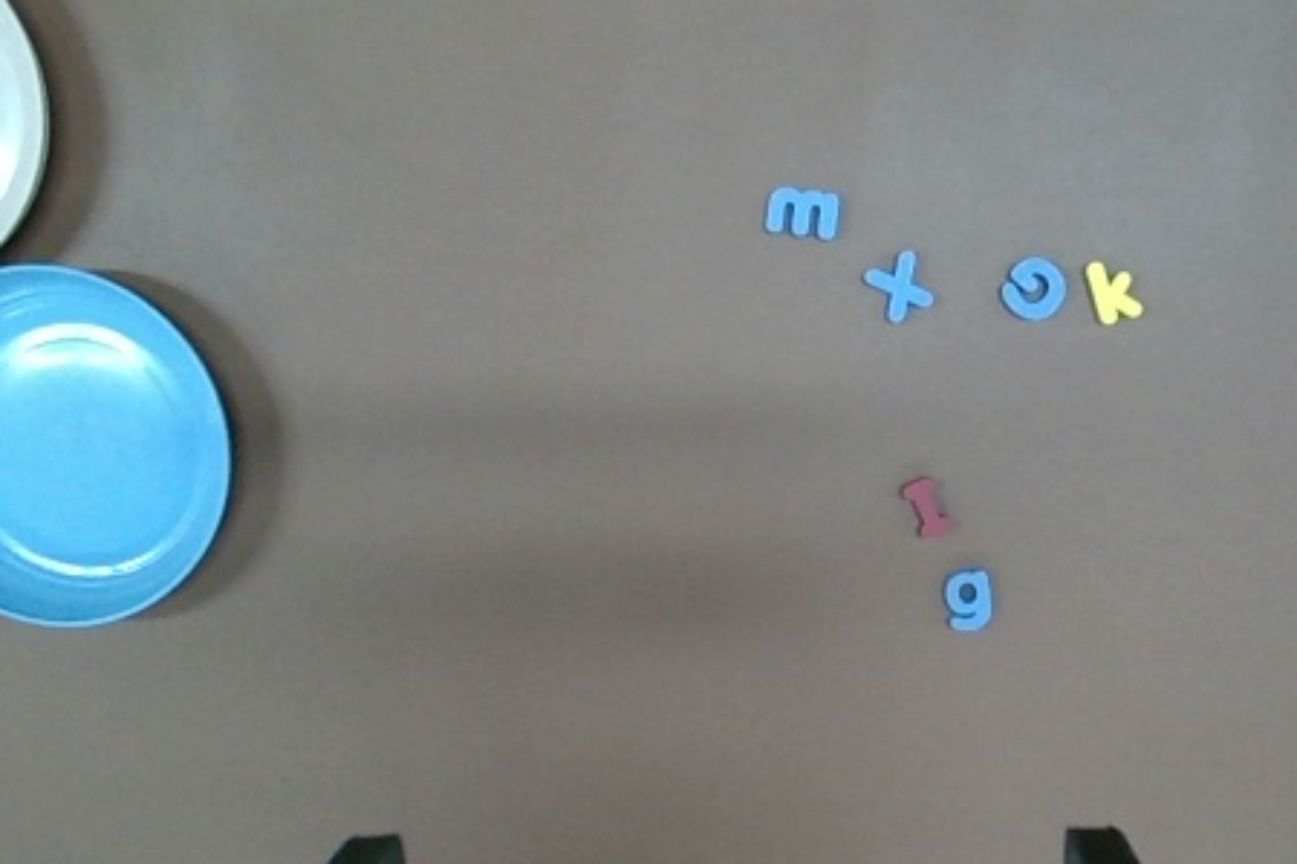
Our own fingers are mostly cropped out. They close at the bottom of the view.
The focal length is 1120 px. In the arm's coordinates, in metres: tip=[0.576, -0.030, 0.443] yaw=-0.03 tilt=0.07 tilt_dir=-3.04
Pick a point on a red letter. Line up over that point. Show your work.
Red letter: at (925, 510)
Going straight down, the gripper lands at: (840, 448)
Gap right in the picture ≈ 0.046 m
Gap up in the picture ≈ -0.034 m
Picture right, in the arm's axes = (cos(yaw), sin(yaw)) = (cos(-0.03), sin(-0.03)) = (1.000, -0.030)
Picture up, in the arm's axes = (-sin(yaw), cos(yaw)) = (0.030, 1.000)
Move = gap right × picture right + gap up × picture up = 0.046 × (1.000, -0.030) + (-0.034) × (0.030, 1.000) = (0.045, -0.035) m
Target = tip + move = (0.576, -0.030) + (0.045, -0.035) = (0.621, -0.065) m
Length of the move = √(0.045² + (-0.035)²) = 0.057 m
Lined up already (within 0.02 m)? 0.057 ≥ 0.02, so no
